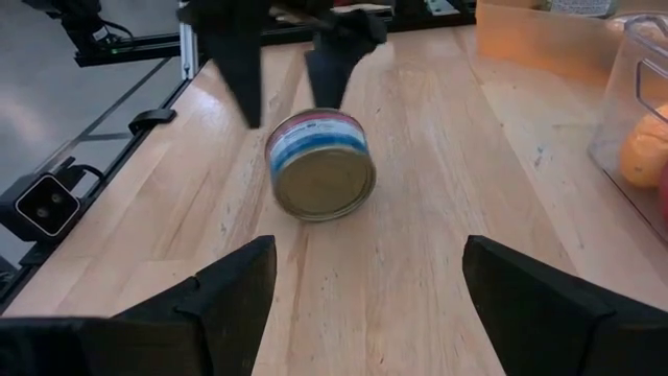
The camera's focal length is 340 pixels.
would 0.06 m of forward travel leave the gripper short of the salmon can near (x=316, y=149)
yes

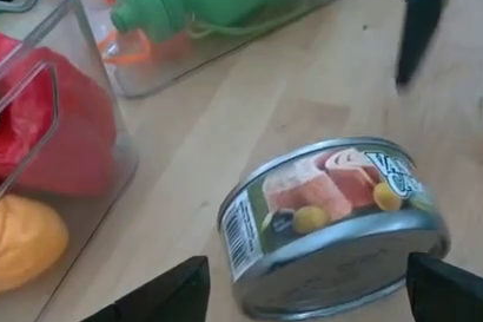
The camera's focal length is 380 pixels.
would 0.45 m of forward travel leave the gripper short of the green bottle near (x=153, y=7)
no

